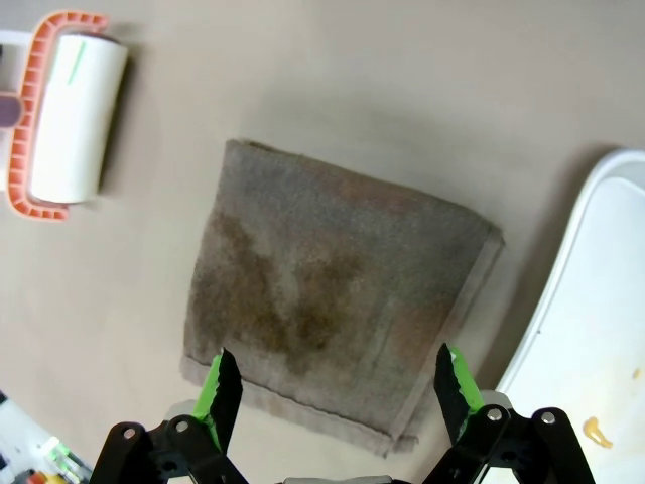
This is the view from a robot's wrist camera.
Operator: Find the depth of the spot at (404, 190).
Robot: It's roughly 7.3 in from the lens.
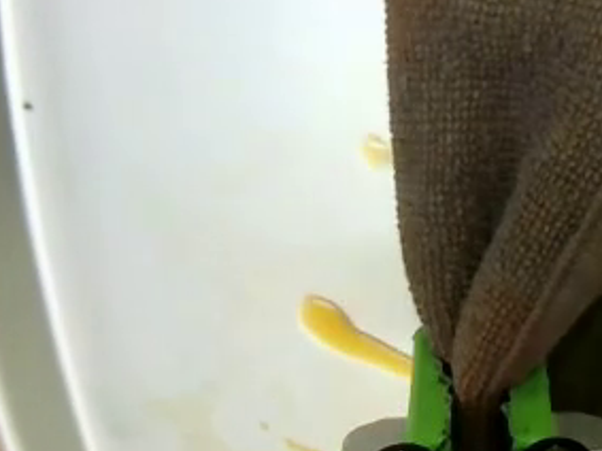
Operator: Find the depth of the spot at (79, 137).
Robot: It's roughly 9.2 in from the lens.
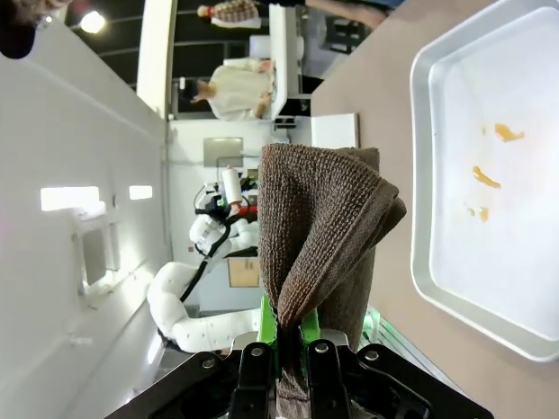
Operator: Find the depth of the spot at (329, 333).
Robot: It's roughly 4.3 in from the lens.
